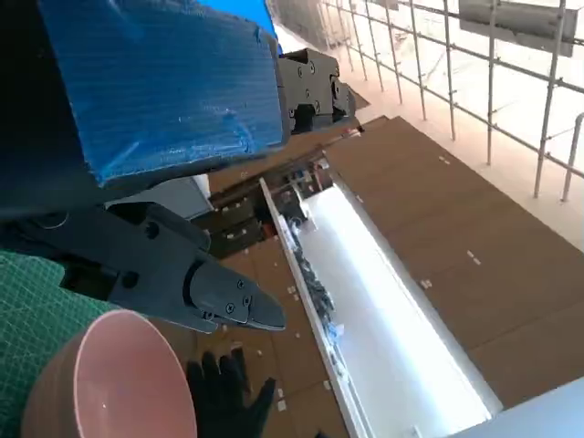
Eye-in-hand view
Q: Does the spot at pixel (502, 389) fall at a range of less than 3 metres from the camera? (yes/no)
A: yes
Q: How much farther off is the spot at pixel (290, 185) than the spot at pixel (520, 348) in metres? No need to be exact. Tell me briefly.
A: 1.7 metres farther.
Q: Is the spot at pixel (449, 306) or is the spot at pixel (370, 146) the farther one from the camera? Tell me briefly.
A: That's the spot at pixel (370, 146).
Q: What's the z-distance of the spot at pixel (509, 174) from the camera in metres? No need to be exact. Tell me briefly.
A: Estimated at 2.9 metres.
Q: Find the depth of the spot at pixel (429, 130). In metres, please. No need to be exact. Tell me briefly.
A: Estimated at 3.6 metres.
